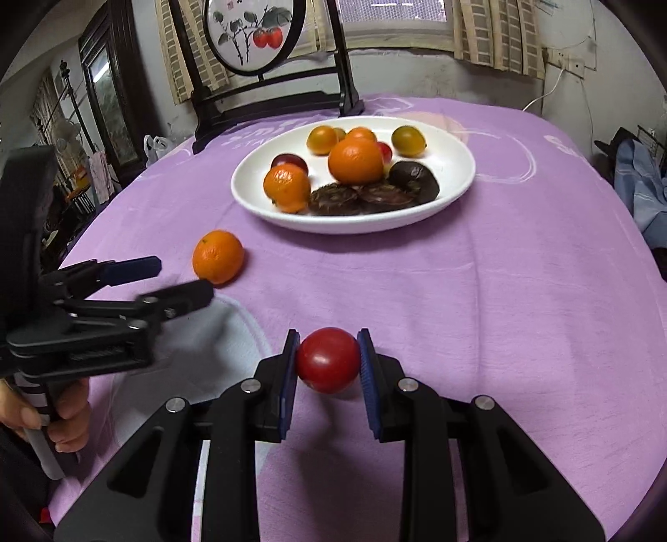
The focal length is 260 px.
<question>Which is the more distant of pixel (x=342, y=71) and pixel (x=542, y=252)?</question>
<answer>pixel (x=342, y=71)</answer>
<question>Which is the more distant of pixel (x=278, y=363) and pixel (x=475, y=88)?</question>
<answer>pixel (x=475, y=88)</answer>
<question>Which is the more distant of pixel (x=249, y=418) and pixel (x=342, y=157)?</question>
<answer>pixel (x=342, y=157)</answer>
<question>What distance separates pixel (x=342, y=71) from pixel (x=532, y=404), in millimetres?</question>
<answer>481</answer>
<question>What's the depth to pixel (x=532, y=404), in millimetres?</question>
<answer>93</answer>
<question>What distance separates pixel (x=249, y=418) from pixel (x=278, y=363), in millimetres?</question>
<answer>29</answer>
